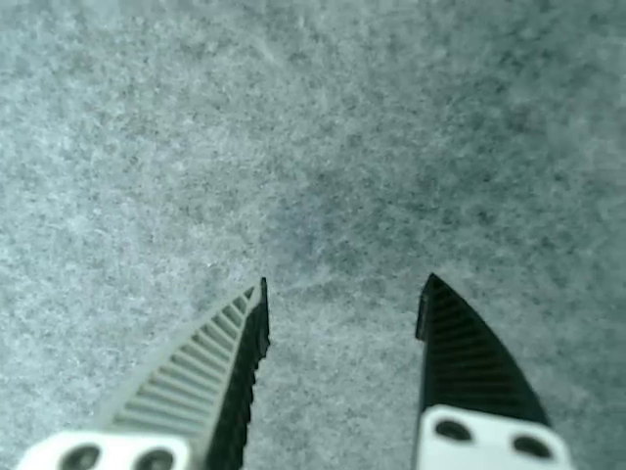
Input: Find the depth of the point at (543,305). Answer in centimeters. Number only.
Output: 14.6
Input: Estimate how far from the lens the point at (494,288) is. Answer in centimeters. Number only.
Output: 14.5
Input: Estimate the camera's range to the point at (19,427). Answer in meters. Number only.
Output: 0.164
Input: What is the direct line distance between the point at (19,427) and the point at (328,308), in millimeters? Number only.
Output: 125
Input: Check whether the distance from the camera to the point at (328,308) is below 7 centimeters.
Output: No.
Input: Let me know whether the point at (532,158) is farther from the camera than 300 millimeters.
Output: No.
